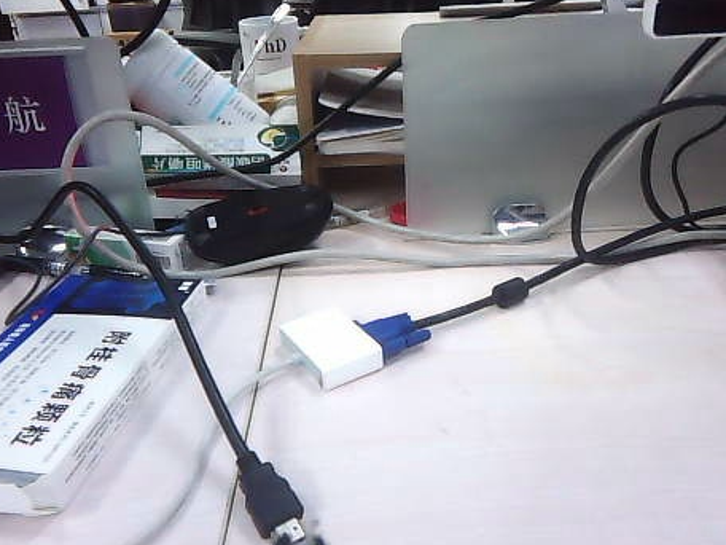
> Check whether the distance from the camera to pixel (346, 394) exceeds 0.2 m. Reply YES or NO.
YES
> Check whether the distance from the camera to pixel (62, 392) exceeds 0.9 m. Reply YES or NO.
NO
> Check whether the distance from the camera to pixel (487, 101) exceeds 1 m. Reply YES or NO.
NO
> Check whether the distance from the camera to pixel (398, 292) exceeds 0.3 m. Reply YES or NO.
YES
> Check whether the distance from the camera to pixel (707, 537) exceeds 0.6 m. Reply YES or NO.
NO
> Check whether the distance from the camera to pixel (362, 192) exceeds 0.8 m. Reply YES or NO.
NO
